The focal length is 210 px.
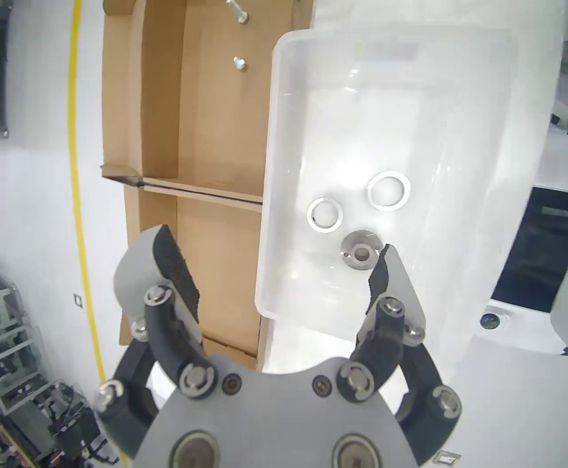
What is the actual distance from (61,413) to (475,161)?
4.391 metres

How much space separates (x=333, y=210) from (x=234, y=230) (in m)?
0.161

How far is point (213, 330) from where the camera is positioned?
42.0 cm

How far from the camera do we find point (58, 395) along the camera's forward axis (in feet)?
7.894

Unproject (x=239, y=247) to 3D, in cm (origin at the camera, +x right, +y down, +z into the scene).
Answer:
(-6.3, 1.9, 35.8)

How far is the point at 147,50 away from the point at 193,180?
0.616ft

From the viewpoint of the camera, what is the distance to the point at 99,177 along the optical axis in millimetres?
1400

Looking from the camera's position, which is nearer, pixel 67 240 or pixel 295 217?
pixel 295 217

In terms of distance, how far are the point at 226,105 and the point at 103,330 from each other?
2.304 metres

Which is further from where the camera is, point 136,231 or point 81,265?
point 81,265

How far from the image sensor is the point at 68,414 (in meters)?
2.161

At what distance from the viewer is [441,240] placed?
0.853 feet

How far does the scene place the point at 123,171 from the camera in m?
0.321

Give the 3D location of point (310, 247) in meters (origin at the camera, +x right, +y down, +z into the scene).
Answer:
(0.052, 0.016, 0.321)

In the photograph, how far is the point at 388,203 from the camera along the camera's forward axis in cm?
27.3

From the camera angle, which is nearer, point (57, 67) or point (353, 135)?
point (353, 135)

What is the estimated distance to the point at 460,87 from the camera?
0.699 feet
